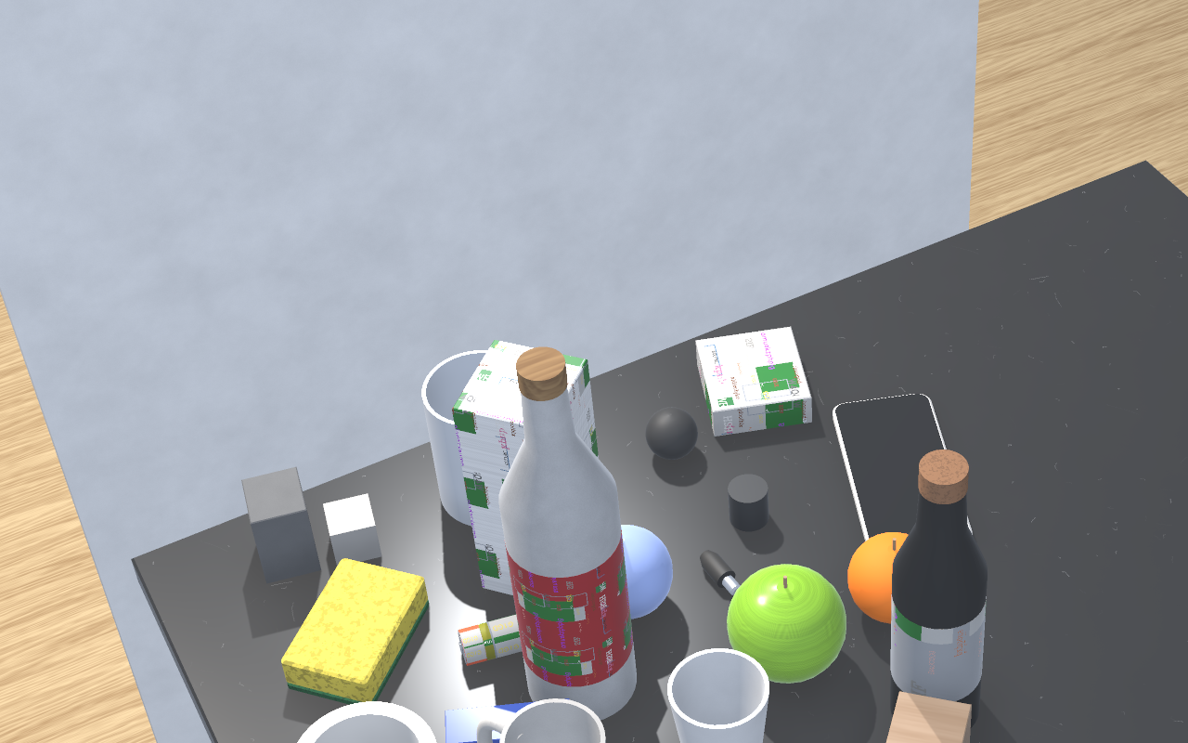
(1) Does the block at column 280, row 525 lie beyond 2m of the camera? Yes or no?
Solution: No
(2) What's the range from the camera to the cube at column 353, row 528 in m? Round it. Tell me briefly.
Solution: 1.6m.
(3) Could you estimate how far the battery at column 490, row 640 is from the camera in m? Round it. Tell me briefly.
Solution: Somewhere near 1.6m.
(4) distance camera the bottle at column 565, row 552
(Unit: m) Round it. Tell me briefly.
Solution: Depth: 1.4m.
